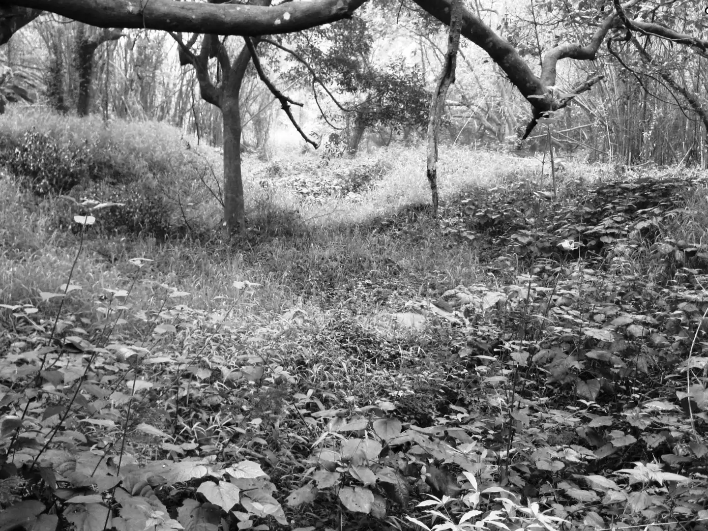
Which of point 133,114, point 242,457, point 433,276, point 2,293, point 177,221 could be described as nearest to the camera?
point 242,457

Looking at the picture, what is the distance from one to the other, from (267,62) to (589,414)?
9612 mm

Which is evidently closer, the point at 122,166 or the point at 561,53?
the point at 561,53

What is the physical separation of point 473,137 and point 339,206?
12863 mm

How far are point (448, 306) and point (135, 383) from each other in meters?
1.50

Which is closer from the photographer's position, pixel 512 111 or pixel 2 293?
pixel 2 293

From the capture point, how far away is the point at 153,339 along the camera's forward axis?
160 inches

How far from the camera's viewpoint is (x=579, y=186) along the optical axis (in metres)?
8.14

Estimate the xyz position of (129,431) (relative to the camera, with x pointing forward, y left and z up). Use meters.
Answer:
(2.48, 1.01, -0.74)

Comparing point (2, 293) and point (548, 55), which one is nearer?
point (2, 293)

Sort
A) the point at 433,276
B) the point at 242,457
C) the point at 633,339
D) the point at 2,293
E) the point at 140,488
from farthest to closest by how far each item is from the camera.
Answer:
the point at 433,276 → the point at 2,293 → the point at 633,339 → the point at 242,457 → the point at 140,488

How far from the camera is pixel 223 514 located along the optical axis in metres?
2.32

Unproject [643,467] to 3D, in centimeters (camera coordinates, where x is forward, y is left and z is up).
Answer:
(212, -105, -74)

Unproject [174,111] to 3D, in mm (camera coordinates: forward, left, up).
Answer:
(15575, 5048, 4327)

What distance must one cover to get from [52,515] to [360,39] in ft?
27.3

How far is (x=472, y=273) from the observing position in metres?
6.23

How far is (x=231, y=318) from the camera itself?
4.71m

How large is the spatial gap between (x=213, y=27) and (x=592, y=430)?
151 inches

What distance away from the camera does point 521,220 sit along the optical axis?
23.2 feet

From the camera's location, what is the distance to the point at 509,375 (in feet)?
11.5

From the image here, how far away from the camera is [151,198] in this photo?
7.88 meters

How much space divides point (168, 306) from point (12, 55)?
1016 centimetres

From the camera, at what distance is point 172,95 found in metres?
15.5
